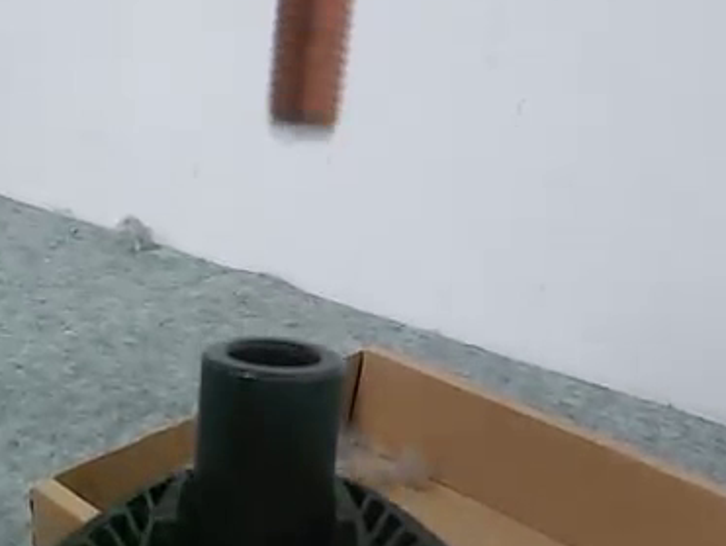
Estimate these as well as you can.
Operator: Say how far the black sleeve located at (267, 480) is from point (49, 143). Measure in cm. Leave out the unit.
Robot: 57
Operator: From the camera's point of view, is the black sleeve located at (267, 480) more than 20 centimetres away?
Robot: No.
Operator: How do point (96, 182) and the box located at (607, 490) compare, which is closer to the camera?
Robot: box located at (607, 490)
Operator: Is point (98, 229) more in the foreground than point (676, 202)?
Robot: No.
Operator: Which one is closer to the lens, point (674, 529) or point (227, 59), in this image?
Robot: point (674, 529)
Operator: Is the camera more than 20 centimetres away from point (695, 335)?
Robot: Yes.
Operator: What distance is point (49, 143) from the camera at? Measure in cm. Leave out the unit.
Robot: 62
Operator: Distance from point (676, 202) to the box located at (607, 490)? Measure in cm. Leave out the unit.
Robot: 19
